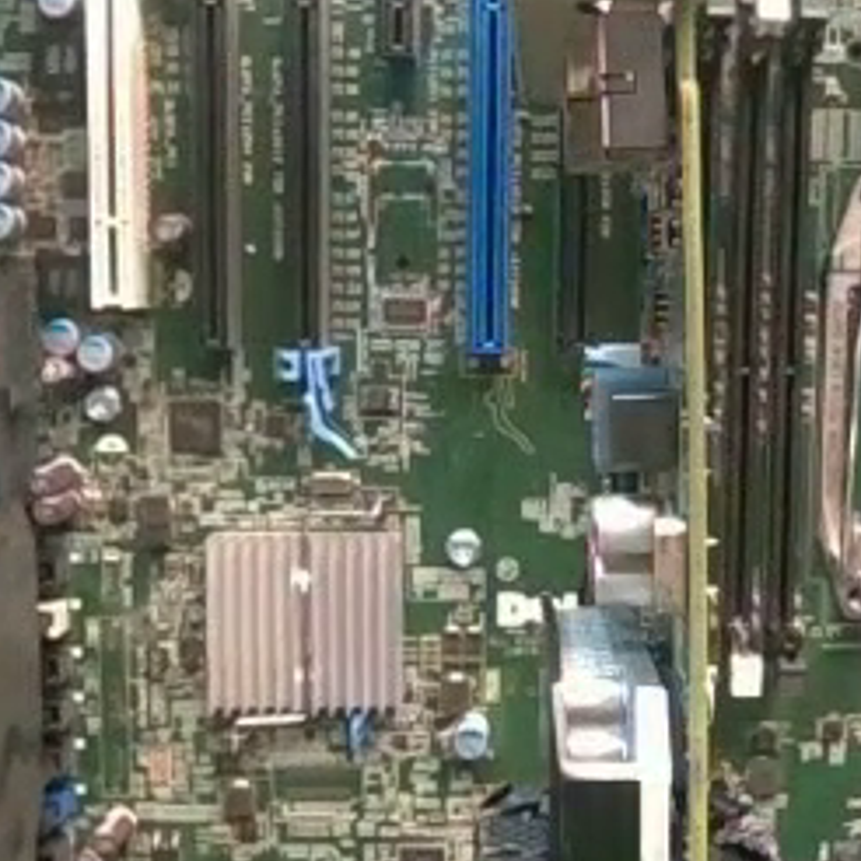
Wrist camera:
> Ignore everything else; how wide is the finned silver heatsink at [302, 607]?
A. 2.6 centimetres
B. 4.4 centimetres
B
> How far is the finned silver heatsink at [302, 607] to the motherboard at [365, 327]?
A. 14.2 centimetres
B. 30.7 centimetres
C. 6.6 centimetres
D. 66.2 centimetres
C
